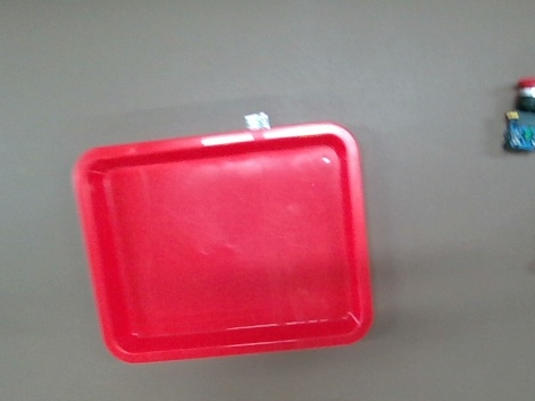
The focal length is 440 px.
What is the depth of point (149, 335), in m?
0.567
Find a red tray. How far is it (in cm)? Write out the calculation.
Location: (227, 245)
Endpoints: (89, 256), (365, 231)
Apparent size = √((365 - 89)² + (256 - 231)²) = 277 px
Physical size ≈ 33.1 cm
Distance = focal length × physical size / apparent size = 440 × 33.1 / 277 = 52.6 cm
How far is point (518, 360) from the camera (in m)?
0.568
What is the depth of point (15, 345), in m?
0.575
